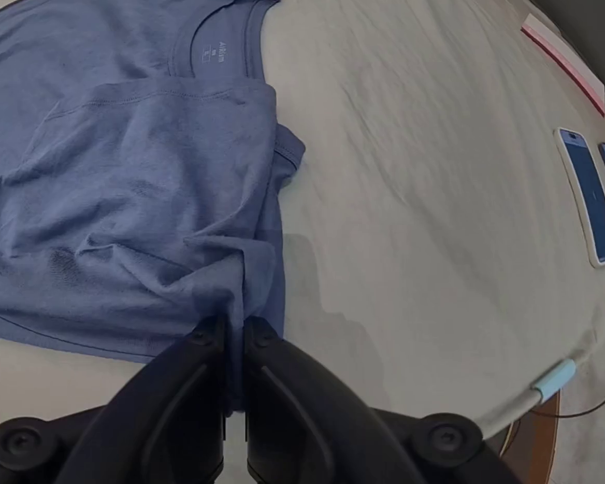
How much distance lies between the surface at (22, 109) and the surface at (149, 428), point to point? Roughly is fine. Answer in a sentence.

The surface at (149, 428) lies at a distance from the surface at (22, 109) of about 28 cm.

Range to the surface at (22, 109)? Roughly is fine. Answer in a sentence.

Along the camera's viewing axis, the surface at (22, 109) is 15 cm out.

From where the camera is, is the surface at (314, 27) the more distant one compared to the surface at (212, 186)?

Yes

